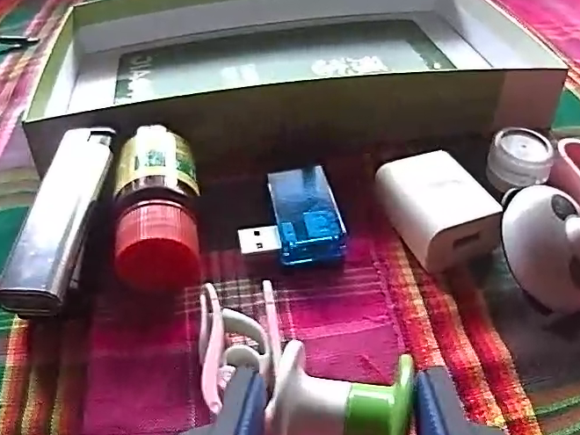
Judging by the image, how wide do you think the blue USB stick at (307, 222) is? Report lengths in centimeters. Side to side, the width of the blue USB stick at (307, 222) is about 2 cm.
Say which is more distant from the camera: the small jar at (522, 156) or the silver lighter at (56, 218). Of the small jar at (522, 156) and the silver lighter at (56, 218), the one with the larger depth is the small jar.
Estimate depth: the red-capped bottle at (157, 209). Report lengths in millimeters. From where the picture was taken, the red-capped bottle at (157, 209) is about 162 mm away.
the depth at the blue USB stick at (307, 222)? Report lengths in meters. From where the picture was taken, the blue USB stick at (307, 222) is about 0.18 m away.
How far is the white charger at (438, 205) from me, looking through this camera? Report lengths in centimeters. From the lens, the white charger at (438, 205) is about 18 cm away.
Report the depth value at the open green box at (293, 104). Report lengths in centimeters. Seen from the camera, the open green box at (293, 104) lies at a depth of 21 cm.
